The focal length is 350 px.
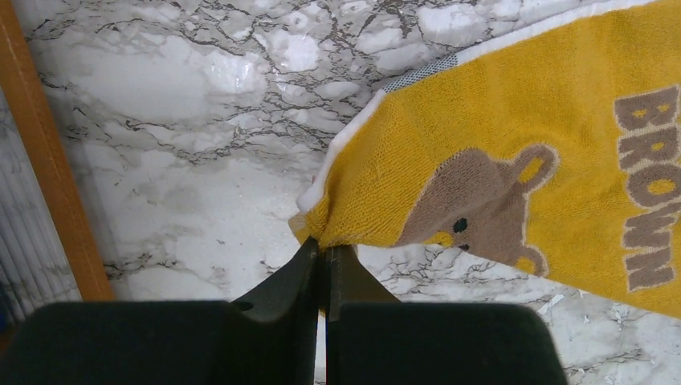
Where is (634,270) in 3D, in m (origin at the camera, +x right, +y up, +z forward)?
(0.206, -0.052, 0.244)

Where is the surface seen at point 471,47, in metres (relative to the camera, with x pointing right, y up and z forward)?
(0.075, 0.088, 0.203)

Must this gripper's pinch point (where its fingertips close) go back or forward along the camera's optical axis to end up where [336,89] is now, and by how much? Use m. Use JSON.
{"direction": "forward", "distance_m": 0.065}

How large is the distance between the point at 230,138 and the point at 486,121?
0.16 metres

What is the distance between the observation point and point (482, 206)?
0.21m

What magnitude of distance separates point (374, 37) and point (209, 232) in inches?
6.70

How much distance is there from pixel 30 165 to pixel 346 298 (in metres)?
0.27

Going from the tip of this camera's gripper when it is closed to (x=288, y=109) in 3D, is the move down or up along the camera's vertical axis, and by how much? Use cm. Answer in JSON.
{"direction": "up", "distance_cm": 7.3}

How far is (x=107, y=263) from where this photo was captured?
0.26 metres

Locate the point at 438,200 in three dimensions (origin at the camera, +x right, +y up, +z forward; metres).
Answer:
(0.047, -0.002, 0.171)

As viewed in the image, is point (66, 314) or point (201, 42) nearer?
point (66, 314)

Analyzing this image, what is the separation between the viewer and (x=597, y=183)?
224mm

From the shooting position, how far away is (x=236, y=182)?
0.23 m

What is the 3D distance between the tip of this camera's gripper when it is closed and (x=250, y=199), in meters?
0.11

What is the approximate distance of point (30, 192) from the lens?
0.783 feet

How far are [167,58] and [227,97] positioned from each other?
0.137 ft

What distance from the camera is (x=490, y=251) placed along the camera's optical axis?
236mm

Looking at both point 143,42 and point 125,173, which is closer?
point 143,42

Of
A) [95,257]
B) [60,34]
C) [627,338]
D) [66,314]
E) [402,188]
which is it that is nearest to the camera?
[66,314]

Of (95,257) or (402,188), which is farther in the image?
(95,257)

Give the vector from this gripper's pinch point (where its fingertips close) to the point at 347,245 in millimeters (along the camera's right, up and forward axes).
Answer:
(9, 1, -22)

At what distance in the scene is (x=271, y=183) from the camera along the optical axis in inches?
9.24

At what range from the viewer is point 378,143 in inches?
6.16

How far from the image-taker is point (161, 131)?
0.22m

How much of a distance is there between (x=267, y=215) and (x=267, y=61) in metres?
0.10

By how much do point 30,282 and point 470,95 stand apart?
338 millimetres

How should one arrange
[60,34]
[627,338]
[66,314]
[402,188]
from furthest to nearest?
[627,338] → [60,34] → [402,188] → [66,314]
